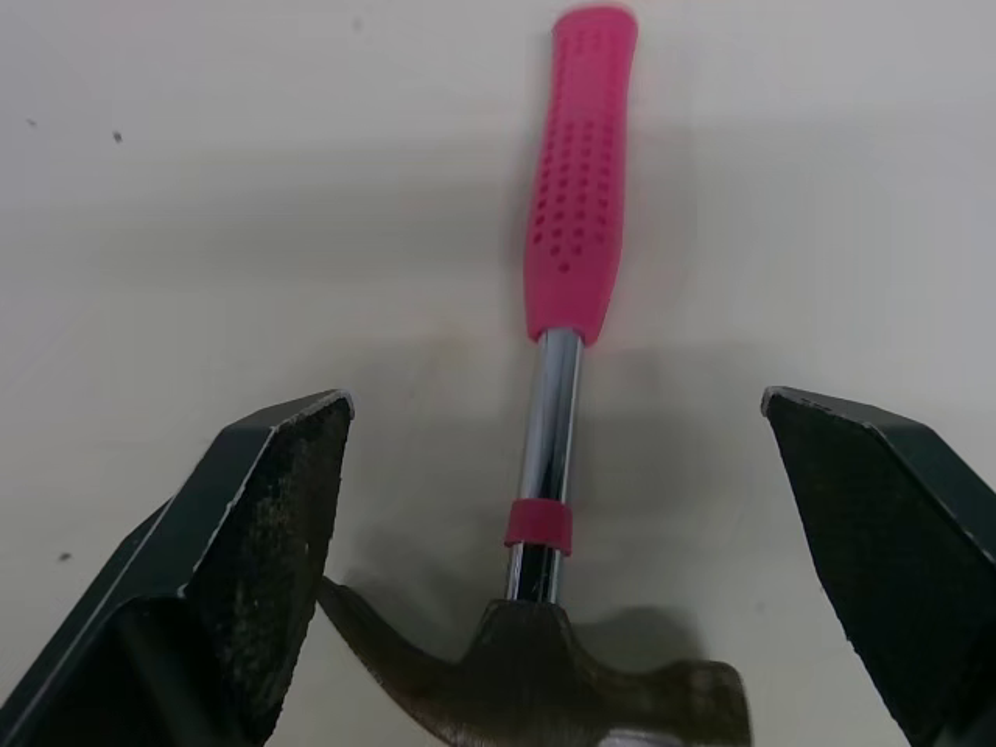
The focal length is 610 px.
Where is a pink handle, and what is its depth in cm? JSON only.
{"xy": [576, 217], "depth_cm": 14.0}
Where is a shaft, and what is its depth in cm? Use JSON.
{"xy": [534, 564], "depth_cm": 10.8}
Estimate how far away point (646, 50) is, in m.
0.177
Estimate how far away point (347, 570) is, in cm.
11.4
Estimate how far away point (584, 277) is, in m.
0.134
